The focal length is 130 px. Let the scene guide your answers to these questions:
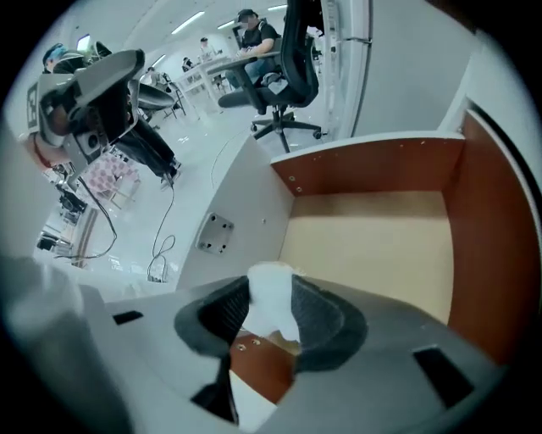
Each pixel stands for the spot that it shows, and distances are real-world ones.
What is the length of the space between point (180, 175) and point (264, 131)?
0.912 metres

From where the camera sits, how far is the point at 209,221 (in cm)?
12.5

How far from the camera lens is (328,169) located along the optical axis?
0.568ft

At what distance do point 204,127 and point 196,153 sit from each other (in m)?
0.648

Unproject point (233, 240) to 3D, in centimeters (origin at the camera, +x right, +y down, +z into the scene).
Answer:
(-4.6, 3.1, 15.2)

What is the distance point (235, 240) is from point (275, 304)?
87mm

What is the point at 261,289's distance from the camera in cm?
10.2

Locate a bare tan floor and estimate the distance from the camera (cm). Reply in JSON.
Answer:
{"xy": [364, 237], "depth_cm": 16.3}

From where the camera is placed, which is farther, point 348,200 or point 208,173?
point 208,173

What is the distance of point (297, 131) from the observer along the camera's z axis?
971mm

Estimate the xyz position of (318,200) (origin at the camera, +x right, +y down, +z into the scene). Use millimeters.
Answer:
(90, -28, 233)

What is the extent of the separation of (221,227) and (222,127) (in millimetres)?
1673

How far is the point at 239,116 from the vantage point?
52.81 inches

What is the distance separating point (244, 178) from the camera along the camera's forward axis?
16.5 cm

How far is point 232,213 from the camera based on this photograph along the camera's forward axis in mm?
151

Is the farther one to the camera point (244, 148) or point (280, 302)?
point (244, 148)

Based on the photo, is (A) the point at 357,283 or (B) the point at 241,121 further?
(B) the point at 241,121

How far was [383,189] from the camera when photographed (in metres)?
0.163
